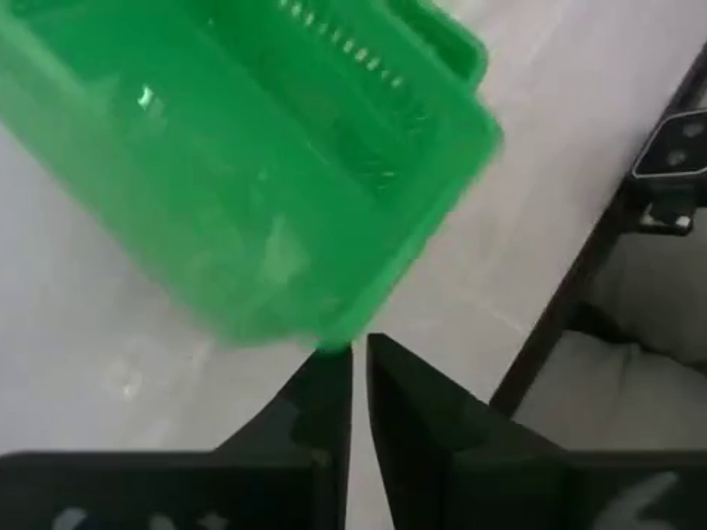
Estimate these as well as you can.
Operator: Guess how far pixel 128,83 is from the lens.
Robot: Somewhere near 20.2 centimeters.
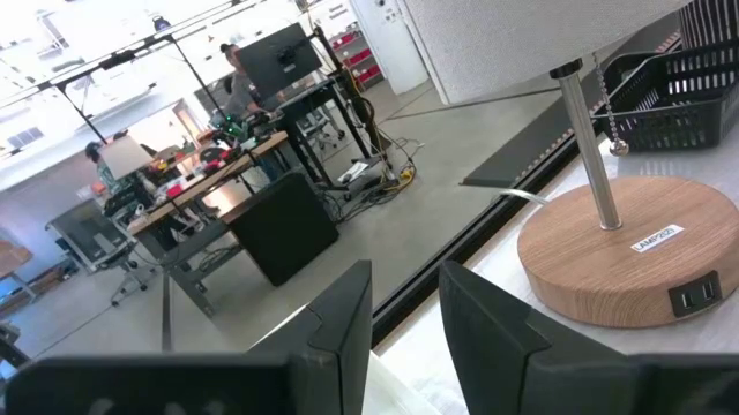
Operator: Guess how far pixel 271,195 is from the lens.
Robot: Somewhere near 235.7 centimeters.
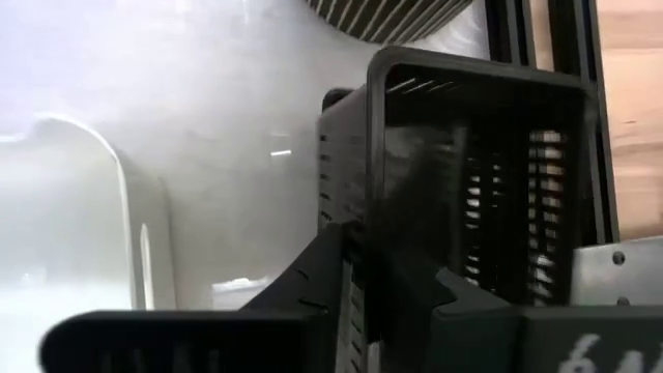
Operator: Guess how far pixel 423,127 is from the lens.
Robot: Somewhere near 17.2 centimeters.
